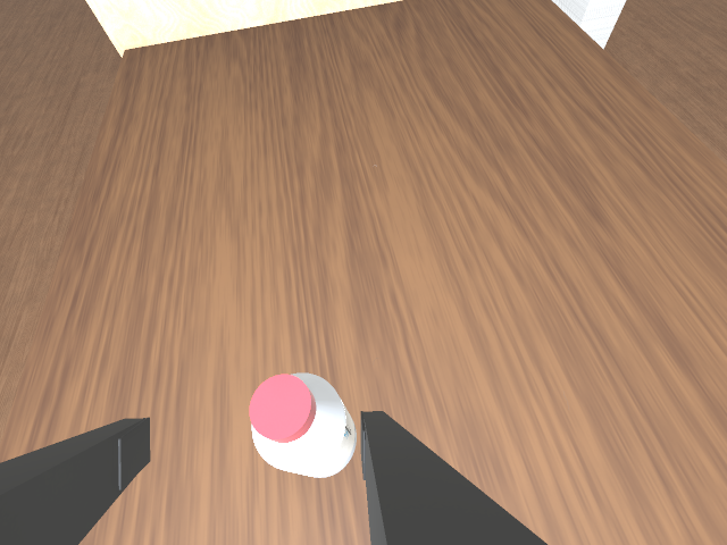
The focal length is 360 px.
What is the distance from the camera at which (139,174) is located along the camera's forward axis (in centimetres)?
44.6

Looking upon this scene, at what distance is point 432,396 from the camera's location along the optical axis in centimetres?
28.3

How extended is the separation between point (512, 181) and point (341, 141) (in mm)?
207

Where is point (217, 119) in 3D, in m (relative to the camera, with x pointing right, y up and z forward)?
(-0.198, 0.207, 0.493)

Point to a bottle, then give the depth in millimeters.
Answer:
(302, 425), 169 millimeters

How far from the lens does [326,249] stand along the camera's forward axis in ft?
1.197

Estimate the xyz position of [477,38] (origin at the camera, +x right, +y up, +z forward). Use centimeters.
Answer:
(17.3, 35.5, 55.0)

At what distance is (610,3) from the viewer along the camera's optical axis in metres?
1.344

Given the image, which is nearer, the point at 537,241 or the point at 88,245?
the point at 537,241

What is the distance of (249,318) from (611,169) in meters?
0.406

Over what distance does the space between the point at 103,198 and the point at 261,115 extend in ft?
0.718

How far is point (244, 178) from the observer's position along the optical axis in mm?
428

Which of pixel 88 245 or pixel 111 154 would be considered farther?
pixel 111 154

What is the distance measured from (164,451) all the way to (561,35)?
707 millimetres

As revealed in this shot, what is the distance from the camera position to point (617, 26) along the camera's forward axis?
175.9 cm

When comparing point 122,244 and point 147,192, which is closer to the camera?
point 122,244

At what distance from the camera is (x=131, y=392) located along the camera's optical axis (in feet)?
0.994

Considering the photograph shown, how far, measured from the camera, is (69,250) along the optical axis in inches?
15.37
